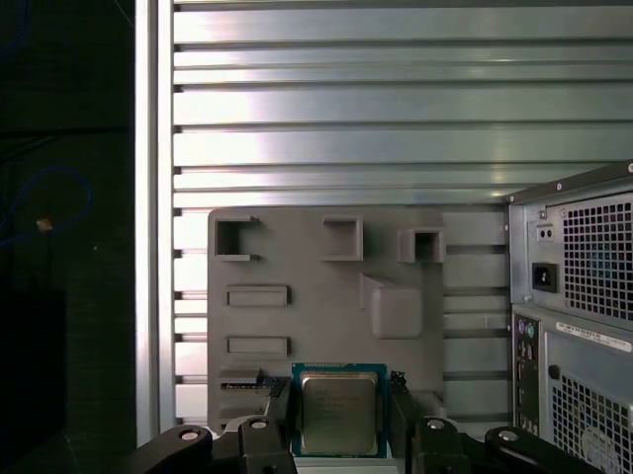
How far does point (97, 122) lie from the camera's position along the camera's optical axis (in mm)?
1229

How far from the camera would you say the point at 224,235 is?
34.1cm

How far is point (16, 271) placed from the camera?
1214mm

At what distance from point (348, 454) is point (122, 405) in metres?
1.294

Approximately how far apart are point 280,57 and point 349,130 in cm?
9.8

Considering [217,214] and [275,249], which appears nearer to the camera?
[217,214]

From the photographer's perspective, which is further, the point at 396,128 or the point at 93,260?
the point at 93,260

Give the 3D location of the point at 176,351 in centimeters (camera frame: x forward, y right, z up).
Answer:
(37.0, -13.3, -10.4)

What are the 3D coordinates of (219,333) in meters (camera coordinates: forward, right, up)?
(0.363, -0.091, -0.085)

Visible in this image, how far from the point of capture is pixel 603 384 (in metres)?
0.243

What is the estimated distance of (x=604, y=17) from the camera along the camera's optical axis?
375 mm

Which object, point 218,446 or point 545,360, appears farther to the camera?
point 545,360

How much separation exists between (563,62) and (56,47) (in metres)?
1.448

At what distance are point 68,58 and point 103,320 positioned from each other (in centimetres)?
84.3

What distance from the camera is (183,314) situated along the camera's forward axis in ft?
1.226

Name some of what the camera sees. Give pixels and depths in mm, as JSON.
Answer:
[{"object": "computer case", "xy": [584, 297], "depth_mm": 283}, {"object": "slatted counter", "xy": [346, 99], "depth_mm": 375}, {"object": "cpu", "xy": [338, 413], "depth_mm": 151}, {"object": "grey moulded tray", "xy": [326, 297], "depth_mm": 364}]

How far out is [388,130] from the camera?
1.226 feet

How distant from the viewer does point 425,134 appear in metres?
0.373
